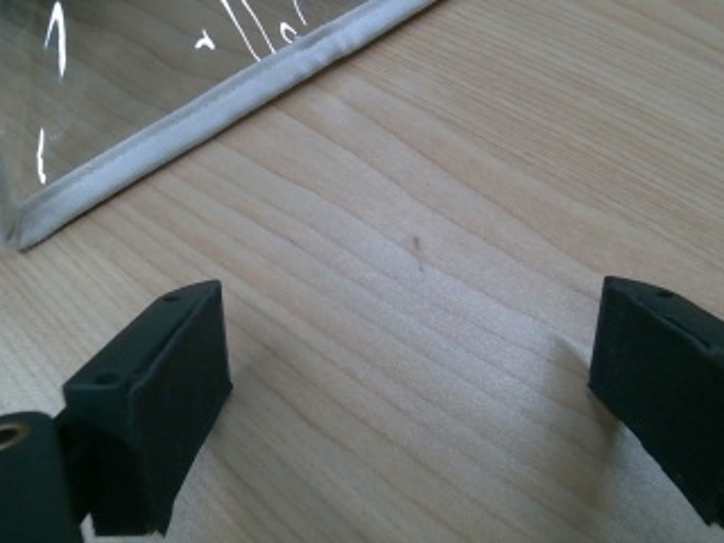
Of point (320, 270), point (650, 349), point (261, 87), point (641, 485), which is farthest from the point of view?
point (261, 87)

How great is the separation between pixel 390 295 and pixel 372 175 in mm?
36

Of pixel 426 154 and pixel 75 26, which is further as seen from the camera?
pixel 75 26

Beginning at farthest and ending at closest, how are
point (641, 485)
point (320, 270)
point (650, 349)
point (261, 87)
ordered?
point (261, 87) → point (320, 270) → point (641, 485) → point (650, 349)

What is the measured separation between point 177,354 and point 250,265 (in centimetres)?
5.0

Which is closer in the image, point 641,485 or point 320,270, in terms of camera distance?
point 641,485

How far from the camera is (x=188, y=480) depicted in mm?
96

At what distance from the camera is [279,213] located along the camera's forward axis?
12.7 centimetres

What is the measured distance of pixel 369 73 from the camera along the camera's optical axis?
0.152 metres

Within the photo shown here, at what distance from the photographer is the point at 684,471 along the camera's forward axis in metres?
0.067

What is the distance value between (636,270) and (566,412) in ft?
0.135

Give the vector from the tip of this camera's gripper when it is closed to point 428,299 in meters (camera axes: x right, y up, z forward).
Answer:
(0.005, 0.000, 0.002)

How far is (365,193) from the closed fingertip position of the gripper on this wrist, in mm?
33

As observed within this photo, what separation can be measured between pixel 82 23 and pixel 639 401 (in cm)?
19.3

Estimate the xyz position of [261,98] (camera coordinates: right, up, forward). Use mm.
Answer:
(-29, 50, 142)

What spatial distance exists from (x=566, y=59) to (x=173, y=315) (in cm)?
14.3

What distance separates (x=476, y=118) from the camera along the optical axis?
0.142 meters

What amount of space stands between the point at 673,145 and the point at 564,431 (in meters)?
0.090

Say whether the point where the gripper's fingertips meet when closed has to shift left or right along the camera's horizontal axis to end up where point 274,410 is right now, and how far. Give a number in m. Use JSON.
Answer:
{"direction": "left", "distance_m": 0.028}

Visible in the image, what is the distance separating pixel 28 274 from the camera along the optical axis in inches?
4.68

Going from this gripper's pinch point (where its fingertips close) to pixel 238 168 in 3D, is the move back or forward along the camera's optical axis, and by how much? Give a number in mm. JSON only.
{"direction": "forward", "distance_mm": 22}

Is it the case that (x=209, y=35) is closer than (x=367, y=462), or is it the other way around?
(x=367, y=462)

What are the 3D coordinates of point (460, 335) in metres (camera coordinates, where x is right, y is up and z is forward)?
(0.022, -0.014, 0.110)

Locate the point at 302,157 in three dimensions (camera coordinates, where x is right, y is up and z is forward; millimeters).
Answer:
(-17, 32, 136)

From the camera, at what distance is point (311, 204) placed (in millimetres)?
128

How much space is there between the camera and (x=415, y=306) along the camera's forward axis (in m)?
0.114

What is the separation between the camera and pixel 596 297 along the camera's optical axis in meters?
0.114
